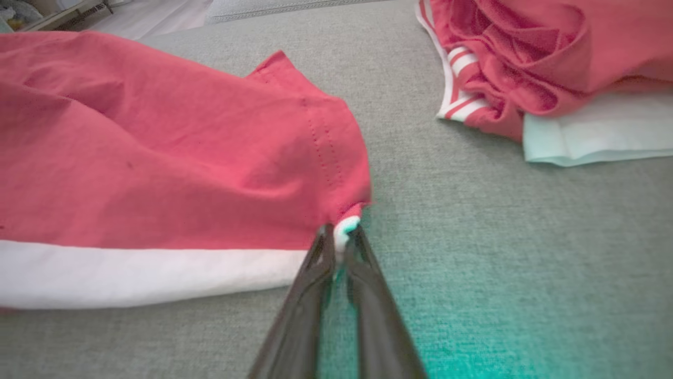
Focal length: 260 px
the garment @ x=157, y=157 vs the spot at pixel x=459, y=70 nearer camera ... garment @ x=157, y=157
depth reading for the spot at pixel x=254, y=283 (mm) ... 94
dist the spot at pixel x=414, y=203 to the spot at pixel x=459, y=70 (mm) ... 78
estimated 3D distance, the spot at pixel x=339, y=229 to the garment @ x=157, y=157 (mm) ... 79
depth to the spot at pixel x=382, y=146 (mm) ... 125
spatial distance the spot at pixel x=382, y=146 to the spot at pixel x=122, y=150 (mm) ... 114
